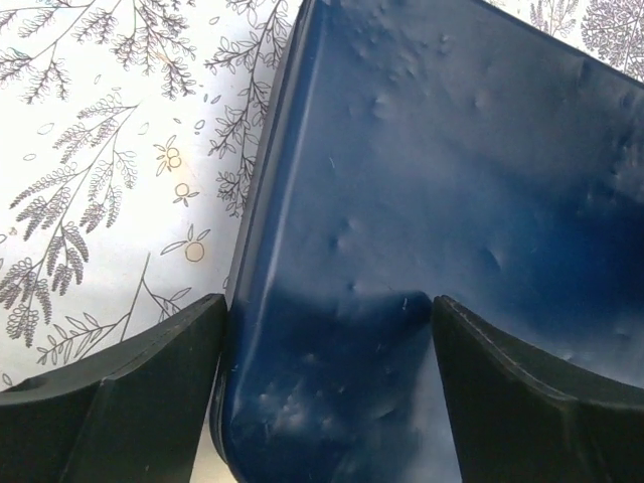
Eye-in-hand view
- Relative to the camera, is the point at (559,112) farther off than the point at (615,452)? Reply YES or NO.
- YES
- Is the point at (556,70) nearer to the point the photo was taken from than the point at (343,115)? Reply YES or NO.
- NO
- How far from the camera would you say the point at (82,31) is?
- 18.4 centimetres
